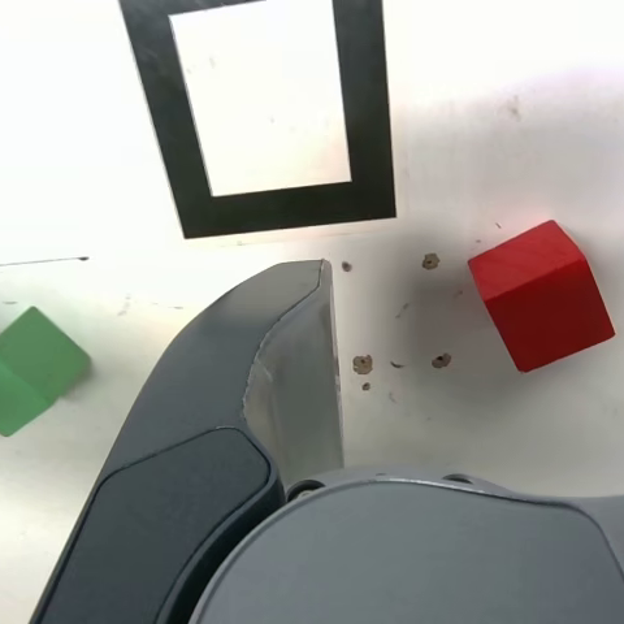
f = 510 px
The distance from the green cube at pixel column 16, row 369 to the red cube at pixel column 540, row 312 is 23.0 cm.
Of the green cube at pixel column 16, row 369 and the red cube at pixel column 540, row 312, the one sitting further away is the green cube.
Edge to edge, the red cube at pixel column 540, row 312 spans 3.9 cm.
